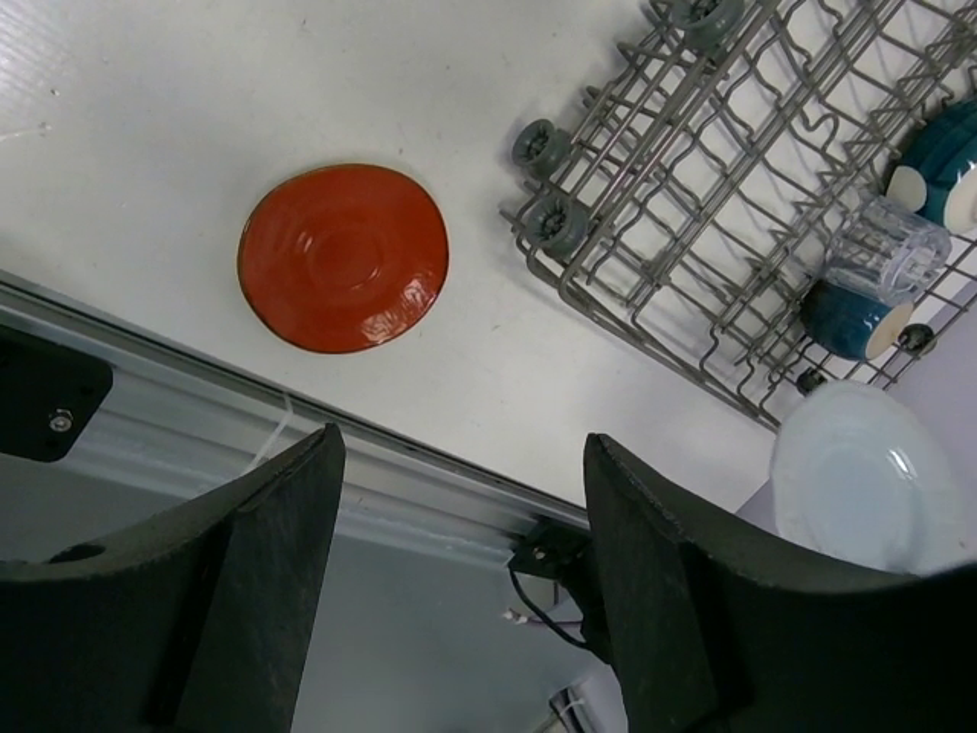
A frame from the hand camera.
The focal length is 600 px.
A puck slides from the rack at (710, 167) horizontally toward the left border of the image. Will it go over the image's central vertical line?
Yes.
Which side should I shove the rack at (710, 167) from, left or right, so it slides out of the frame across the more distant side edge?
Right.
